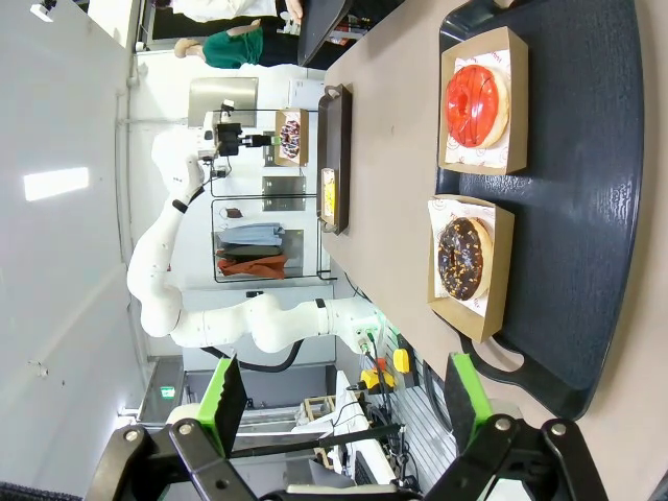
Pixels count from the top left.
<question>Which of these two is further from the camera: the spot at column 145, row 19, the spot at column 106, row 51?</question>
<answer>The spot at column 145, row 19, by depth.</answer>
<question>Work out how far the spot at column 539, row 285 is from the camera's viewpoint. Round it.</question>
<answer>Looks like 0.3 meters.</answer>
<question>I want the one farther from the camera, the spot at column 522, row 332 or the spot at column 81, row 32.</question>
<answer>It would be the spot at column 81, row 32.</answer>
